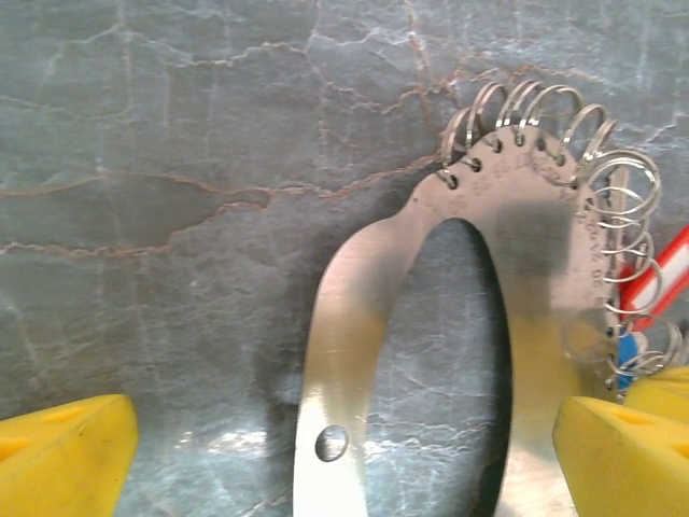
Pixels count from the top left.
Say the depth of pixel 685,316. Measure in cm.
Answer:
17.5 cm
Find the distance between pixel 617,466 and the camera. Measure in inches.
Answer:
2.9 in
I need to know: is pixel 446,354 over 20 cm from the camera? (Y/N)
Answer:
N
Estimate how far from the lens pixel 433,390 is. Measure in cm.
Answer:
13.0 cm
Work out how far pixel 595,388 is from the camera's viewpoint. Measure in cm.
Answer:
14.5 cm
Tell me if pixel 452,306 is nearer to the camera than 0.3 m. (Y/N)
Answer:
Y
